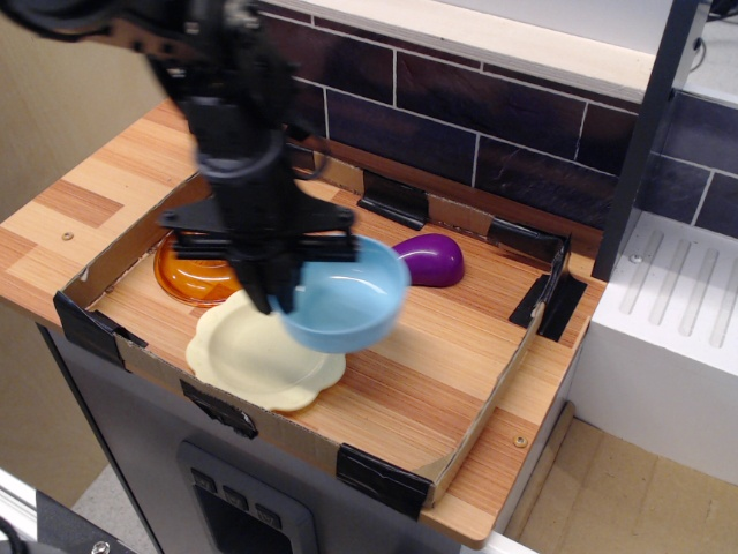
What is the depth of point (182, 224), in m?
0.357
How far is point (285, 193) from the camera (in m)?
0.355
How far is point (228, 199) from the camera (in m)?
0.332
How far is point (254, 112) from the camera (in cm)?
30.2
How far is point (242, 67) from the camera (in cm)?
27.1
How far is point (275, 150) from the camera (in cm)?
31.7
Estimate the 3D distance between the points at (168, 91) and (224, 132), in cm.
2.8
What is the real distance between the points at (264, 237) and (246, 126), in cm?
6.8
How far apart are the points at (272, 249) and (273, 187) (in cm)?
4.4
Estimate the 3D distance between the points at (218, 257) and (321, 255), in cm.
5.7
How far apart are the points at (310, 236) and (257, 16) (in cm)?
12.4
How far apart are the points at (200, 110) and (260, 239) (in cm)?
7.6
